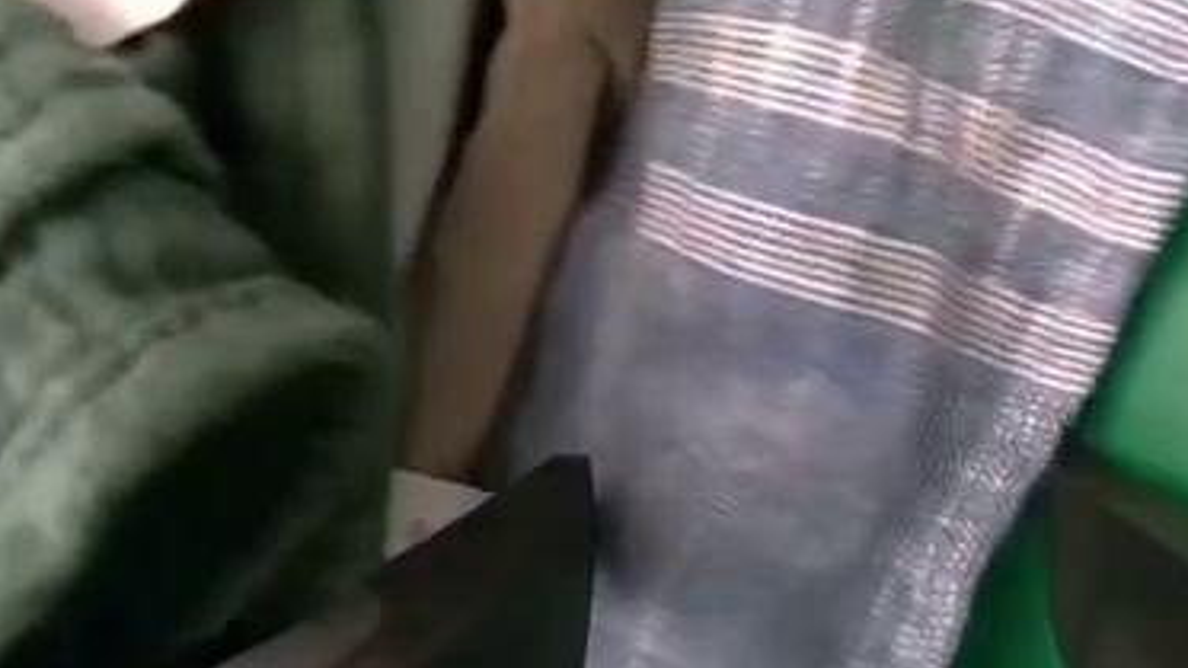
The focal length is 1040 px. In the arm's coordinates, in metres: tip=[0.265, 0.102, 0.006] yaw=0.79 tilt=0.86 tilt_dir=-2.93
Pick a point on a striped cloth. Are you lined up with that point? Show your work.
Striped cloth: at (815, 548)
Spot straight below the gripper: (831, 501)
Offset right in the image ≈ 0.001 m
Offset up in the image ≈ -0.004 m
Image right, in the arm's axes = (cos(yaw), sin(yaw)) = (cos(0.79), sin(0.79)) = (0.704, 0.710)
Image up, in the arm's axes = (-sin(yaw), cos(yaw)) = (-0.710, 0.704)
Move = offset right × image right + offset up × image up = 0.001 × (0.704, 0.710) + (-0.004) × (-0.710, 0.704) = (0.004, -0.002) m
Target = tip + move = (0.265, 0.102) + (0.004, -0.002) = (0.269, 0.100) m
Length of the move = √(0.004² + (-0.002)²) = 0.004 m
Lined up (within 0.02 m)? 0.004 < 0.02, so yes
